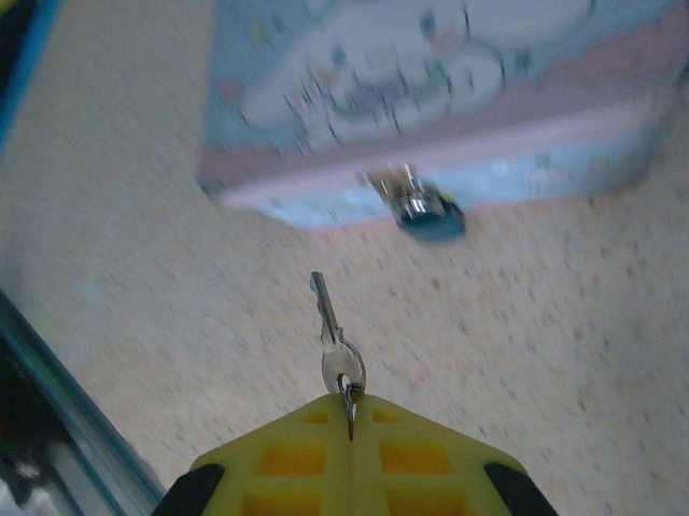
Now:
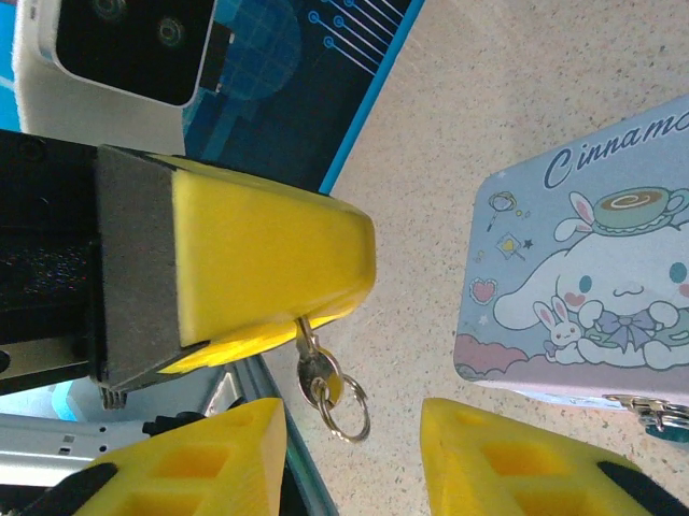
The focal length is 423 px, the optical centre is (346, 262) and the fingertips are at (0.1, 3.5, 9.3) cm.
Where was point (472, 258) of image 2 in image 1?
[217, 55]
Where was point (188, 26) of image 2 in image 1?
out of view
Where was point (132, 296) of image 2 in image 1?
out of view
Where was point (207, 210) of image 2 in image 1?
out of view
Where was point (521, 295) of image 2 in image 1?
[271, 86]
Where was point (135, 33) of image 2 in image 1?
out of view
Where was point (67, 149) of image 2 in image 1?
out of view
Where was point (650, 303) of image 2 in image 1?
[402, 65]
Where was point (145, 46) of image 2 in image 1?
out of view
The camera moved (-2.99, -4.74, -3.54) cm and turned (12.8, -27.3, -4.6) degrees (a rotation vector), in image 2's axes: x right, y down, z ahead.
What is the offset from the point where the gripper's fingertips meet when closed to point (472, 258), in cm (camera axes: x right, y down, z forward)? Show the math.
In image 1: (217, 55)
Lens distortion: small
With the camera's turn undone = (217, 55) rotated by (-12.8, 27.3, 4.6) degrees = (438, 165)
Disparity in y = 165 - 258 = -93 px
Pixels from centre = 165 - 262 = -97 px
Depth = (focal length * move down - pixels from centre * move ahead) / disparity = (423 * (-4.74) - (-97) * (-3.54)) / (-93) = (-2005.02 - 343.38) / (-93) = -2348.4 / (-93) = 25.3 cm
Right of the camera = (x - centre x) * depth / focal length = (472 - 346) * 25.3 / 423 = 7.5 cm
Down from the camera = (y - centre y) * depth / focal length = (258 - 262) * 25.3 / 423 = -0.2 cm
From the fingertips = (right, down, depth) - fingertips = (7.5, -0.2, 25.3) - (0.1, 3.5, 9.3) = (7.4, -3.7, 16.0) cm
Between the fingers? no
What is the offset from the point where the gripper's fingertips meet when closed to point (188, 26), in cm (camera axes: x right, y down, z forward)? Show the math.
In image 1: out of view, so can't triangulate
Depth ≈ 13.2 cm
Right of the camera ≈ -5.0 cm
Down from the camera ≈ -7.5 cm
From the fingertips = (right, down, depth) - fingertips = (-5.0, -7.5, 13.2) - (0.1, 3.5, 9.3) = (-5.1, -11.0, 3.9) cm
Between the fingers? no
